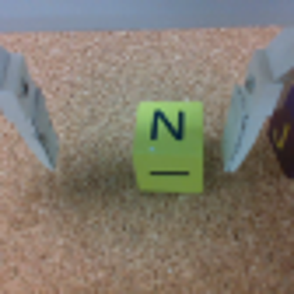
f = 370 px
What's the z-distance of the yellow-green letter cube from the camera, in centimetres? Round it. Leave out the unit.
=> 18
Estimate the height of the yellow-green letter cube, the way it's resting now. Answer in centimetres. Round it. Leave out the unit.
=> 4
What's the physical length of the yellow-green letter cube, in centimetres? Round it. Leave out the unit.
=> 5
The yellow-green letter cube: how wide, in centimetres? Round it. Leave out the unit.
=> 3
